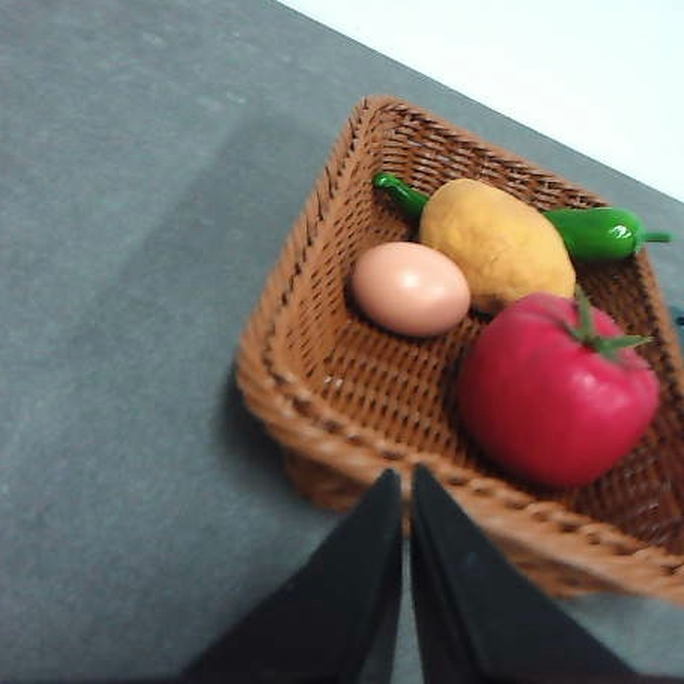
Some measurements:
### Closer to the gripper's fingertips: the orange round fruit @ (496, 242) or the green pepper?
The orange round fruit

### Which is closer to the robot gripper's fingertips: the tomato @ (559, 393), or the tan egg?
The tomato

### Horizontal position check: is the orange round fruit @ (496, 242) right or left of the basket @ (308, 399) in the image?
Right

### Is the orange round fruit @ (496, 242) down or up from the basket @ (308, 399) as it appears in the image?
Up

